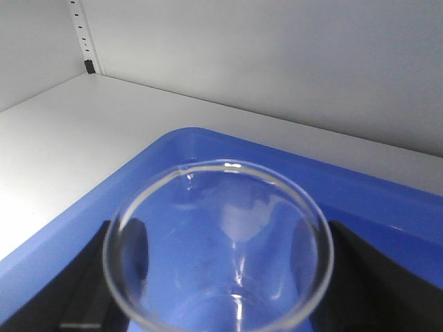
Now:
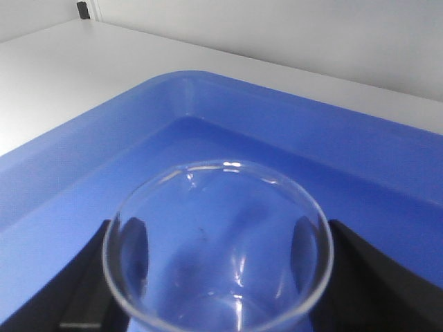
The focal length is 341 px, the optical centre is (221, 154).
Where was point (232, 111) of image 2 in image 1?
[220, 157]
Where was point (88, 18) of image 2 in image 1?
[93, 72]
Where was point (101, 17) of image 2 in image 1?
[105, 71]
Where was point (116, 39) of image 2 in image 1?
[121, 93]
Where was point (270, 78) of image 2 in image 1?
[246, 125]
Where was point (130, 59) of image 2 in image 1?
[136, 112]
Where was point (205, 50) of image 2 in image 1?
[195, 101]
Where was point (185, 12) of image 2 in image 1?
[177, 71]
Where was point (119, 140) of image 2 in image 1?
[143, 184]
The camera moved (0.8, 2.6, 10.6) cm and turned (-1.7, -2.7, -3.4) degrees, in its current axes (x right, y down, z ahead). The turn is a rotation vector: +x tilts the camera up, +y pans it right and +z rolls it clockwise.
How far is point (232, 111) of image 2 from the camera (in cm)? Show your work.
Match in image 1: (220, 157)
Lens distortion: small
Without the rotation = (220, 157) rotated by (1.7, 2.7, 3.4) degrees = (236, 147)
Shift in y = 147 - 111 = 36 px
Pixels from centre = 147 - 154 = -7 px
Depth = (focal length × move down - pixels from centre × move ahead) / shift = (341 × 2.6 - (-7) × 10.6) / 36 = (886.6 - (-74.2)) / 36 = 960.8 / 36 = 26.7 cm
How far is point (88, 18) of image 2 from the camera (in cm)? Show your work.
Match in image 1: (93, 72)
Lens distortion: small
Without the rotation = (93, 72) rotated by (1.7, 2.7, 3.4) degrees = (115, 56)
Shift in y = 56 - 18 = 38 px
Pixels from centre = 56 - 154 = -98 px
Depth = (focal length × move down - pixels from centre × move ahead) / shift = (341 × 2.6 - (-98) × 10.6) / 38 = (886.6 - (-1038.8)) / 38 = 1925.4 / 38 = 50.7 cm
